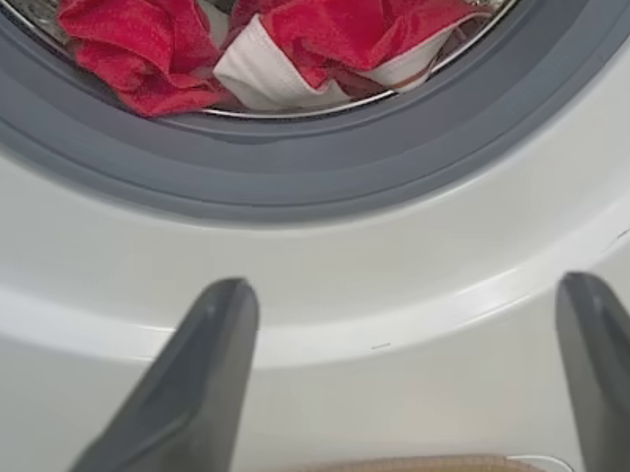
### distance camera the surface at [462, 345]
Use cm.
41

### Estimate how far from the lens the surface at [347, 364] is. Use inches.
16

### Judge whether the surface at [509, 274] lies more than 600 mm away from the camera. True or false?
False

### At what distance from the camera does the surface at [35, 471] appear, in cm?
43

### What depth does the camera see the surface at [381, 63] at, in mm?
384

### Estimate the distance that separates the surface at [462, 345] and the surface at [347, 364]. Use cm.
6

